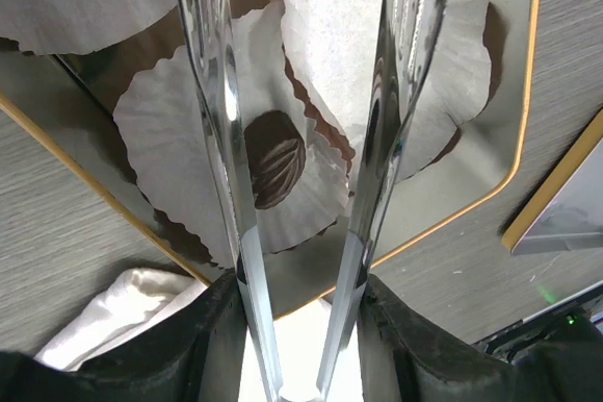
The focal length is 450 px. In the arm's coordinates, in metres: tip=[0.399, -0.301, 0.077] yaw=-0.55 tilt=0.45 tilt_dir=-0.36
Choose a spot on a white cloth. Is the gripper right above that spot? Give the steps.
White cloth: pixel (146, 296)
Where the gripper would land: (286, 251)
Error right in the image: about -0.051 m
Error up in the image: about -0.037 m
Image right, in the arm's axes = (cos(yaw), sin(yaw)) = (cos(-0.55), sin(-0.55)) = (0.853, -0.523)
Image up, in the arm's axes = (-sin(yaw), cos(yaw)) = (0.523, 0.853)
Move = error right * image right + error up * image up = -0.051 * (0.853, -0.523) + (-0.037) * (0.523, 0.853) = (-0.063, -0.005) m
New position = tip + move = (0.399, -0.301) + (-0.063, -0.005) = (0.336, -0.306) m
Length of the move = sqrt((-0.063)^2 + (-0.005)^2) = 0.063 m
Lined up (within 0.02 m)? 0.063 >= 0.02, so no
